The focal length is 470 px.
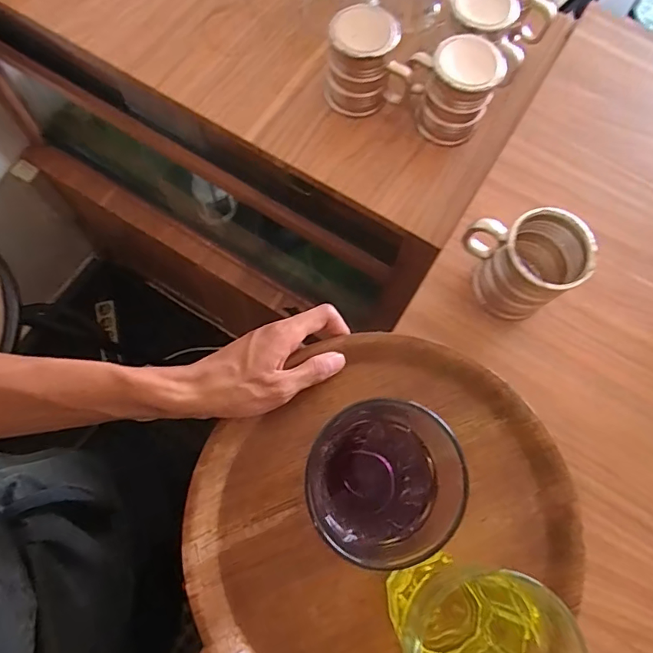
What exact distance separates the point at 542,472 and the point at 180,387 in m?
0.289

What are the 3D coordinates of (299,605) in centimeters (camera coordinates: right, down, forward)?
(-2.0, 20.7, 34.4)

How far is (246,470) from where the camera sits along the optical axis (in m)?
0.371

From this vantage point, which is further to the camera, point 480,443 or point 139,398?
point 480,443

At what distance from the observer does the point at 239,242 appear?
1018 millimetres

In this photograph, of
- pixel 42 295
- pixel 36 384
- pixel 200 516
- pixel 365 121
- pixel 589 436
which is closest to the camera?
pixel 36 384

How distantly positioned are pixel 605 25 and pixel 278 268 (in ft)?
2.164

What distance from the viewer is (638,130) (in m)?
0.542

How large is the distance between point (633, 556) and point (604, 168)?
40.0 centimetres

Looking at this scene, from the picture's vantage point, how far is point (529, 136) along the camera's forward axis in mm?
536

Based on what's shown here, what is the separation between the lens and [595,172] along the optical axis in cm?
53.0

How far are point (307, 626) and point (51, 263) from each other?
129.0cm

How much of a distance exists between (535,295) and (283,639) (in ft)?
1.133

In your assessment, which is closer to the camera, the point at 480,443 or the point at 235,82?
the point at 480,443

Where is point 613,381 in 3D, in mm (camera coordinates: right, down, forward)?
(277, 53, 454)

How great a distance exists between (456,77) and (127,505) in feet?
1.939

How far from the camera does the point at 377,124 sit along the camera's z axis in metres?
0.570

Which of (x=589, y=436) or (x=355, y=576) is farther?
(x=589, y=436)

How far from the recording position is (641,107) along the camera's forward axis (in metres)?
0.548

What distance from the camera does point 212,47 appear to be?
0.592 metres

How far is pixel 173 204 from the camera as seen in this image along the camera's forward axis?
1033 mm

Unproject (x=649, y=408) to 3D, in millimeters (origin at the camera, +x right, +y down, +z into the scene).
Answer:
(307, 78, 449)

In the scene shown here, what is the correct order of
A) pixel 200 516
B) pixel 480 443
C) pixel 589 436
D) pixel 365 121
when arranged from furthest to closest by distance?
pixel 365 121, pixel 589 436, pixel 480 443, pixel 200 516
